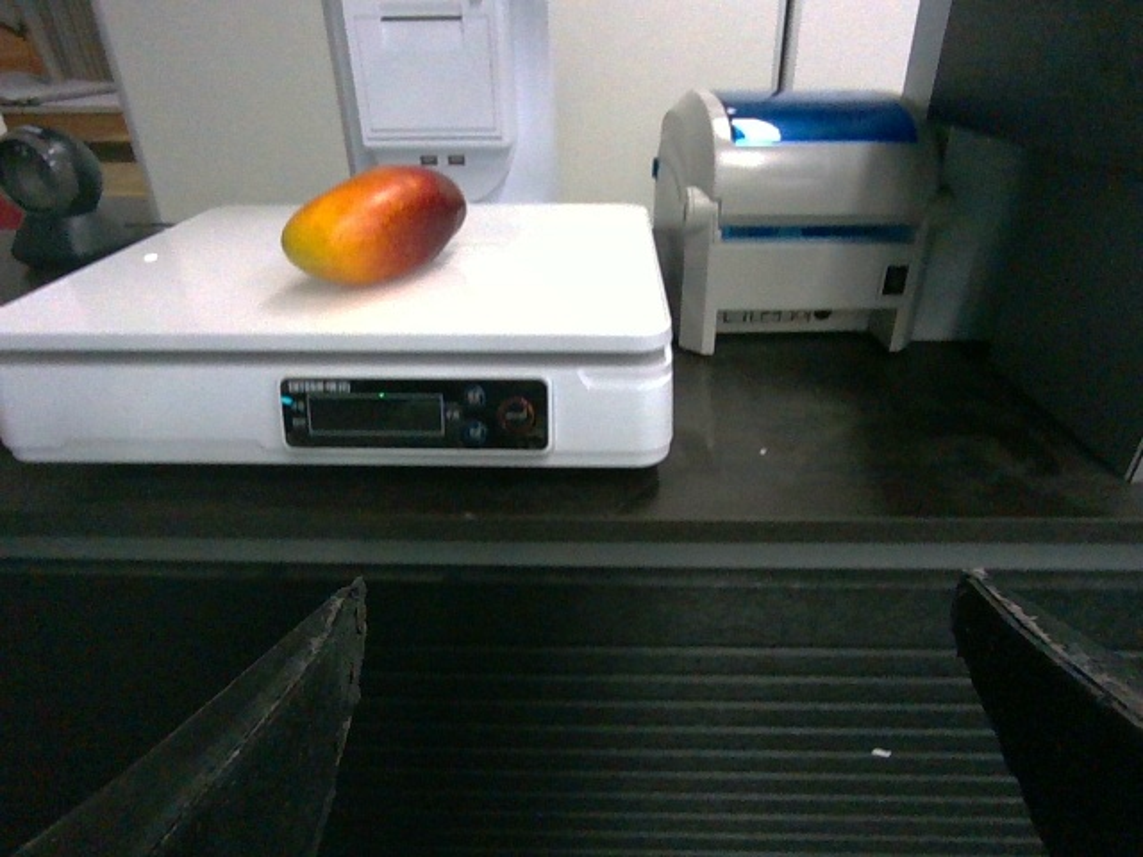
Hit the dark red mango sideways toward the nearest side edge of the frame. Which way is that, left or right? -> left
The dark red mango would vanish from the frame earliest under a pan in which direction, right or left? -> right
